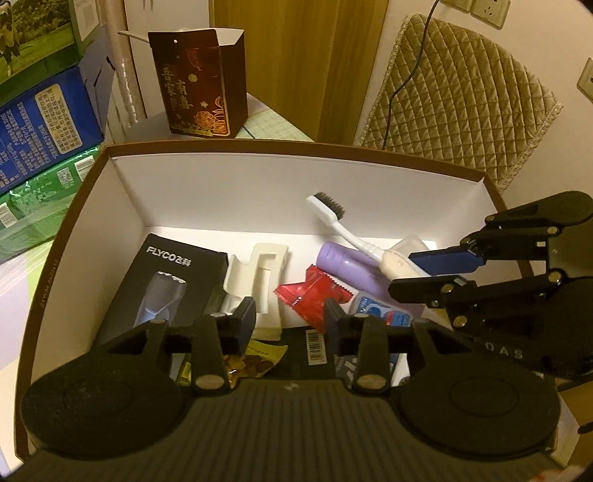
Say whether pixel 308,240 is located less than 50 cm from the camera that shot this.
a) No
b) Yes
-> b
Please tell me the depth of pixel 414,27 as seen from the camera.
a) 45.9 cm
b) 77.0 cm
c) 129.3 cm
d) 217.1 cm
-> a
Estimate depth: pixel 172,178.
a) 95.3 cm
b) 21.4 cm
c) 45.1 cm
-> b
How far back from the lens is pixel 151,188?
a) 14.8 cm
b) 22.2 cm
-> b
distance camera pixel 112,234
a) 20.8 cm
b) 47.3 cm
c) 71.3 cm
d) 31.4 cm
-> a
